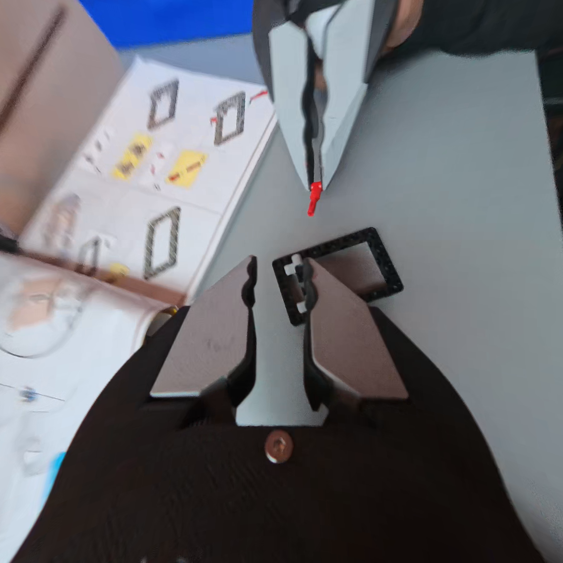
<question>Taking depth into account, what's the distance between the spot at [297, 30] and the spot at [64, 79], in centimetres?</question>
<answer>33.7 cm or so.</answer>
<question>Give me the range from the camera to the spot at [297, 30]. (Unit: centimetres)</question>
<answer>It's 14.9 cm away.</answer>
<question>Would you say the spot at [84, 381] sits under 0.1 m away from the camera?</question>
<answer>no</answer>
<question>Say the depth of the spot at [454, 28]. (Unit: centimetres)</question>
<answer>It's roughly 21.1 cm from the lens.</answer>
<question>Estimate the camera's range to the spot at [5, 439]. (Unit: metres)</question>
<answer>Its depth is about 0.167 m.</answer>
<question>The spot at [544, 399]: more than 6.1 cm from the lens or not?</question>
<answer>yes</answer>
